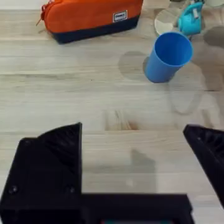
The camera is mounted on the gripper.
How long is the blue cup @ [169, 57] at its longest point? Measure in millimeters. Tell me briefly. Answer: The physical length of the blue cup @ [169, 57] comes to roughly 115 mm.
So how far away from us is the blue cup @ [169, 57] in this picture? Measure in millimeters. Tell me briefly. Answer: The distance from the camera to the blue cup @ [169, 57] is 506 mm.
